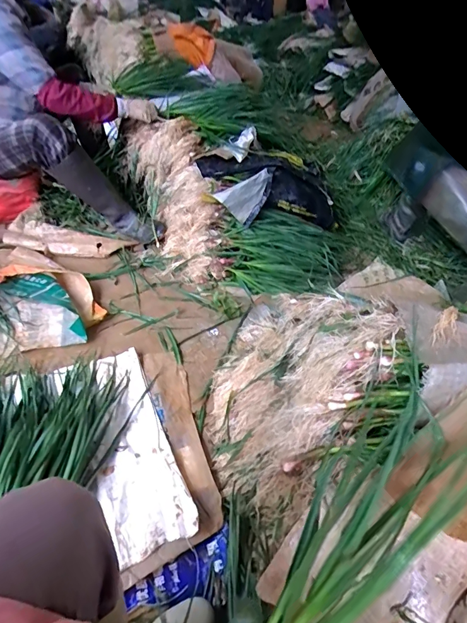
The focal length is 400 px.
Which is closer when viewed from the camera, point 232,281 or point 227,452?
point 227,452

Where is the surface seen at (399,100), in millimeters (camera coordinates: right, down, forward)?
(878, -1111, 2100)

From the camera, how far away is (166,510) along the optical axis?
751 millimetres

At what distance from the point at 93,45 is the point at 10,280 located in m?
1.41

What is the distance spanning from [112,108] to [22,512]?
1.25 metres

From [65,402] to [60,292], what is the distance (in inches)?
16.26

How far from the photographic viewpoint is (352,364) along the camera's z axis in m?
0.54

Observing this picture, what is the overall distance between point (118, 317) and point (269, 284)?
47.3 centimetres

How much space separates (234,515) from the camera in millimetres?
748

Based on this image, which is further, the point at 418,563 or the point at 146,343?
the point at 146,343

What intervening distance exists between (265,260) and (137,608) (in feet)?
3.07

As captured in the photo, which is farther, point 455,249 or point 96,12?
point 96,12

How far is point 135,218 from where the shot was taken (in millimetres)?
1319

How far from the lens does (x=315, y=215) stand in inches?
54.73

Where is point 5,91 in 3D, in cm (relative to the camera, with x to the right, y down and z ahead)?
(-67.2, -64.8, 117.5)

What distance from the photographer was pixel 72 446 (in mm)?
804

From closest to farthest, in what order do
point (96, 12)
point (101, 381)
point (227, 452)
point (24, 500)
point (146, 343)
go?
point (24, 500), point (227, 452), point (101, 381), point (146, 343), point (96, 12)

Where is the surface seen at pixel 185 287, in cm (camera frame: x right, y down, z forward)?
(-15.5, -7.8, 128.1)

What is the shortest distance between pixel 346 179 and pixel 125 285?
1169 mm

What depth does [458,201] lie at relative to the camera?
3.895 feet

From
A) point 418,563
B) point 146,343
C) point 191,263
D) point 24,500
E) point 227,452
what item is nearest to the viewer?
point 24,500

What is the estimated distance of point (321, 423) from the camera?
53.7cm

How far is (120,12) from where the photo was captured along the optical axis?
2.03 m
